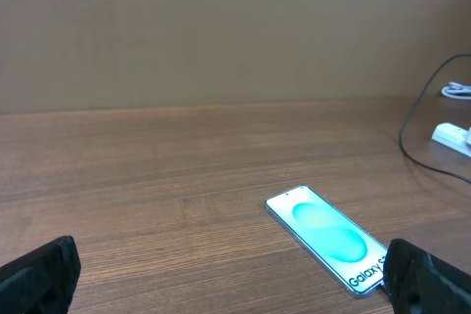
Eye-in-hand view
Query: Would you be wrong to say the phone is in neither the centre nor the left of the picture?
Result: No.
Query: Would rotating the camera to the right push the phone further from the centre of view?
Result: No.
